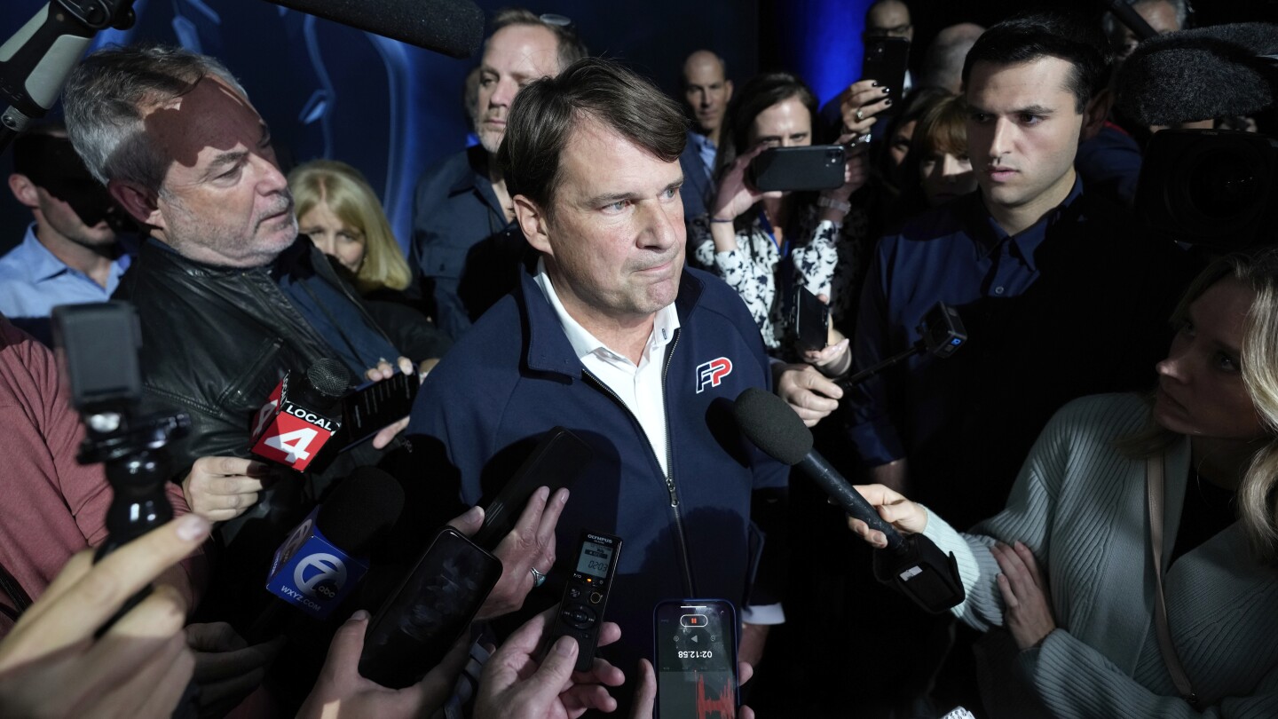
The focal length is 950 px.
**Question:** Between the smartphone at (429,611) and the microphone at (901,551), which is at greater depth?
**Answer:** the microphone

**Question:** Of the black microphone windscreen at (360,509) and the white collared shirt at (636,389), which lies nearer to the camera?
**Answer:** the black microphone windscreen

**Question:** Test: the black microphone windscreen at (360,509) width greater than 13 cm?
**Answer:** no

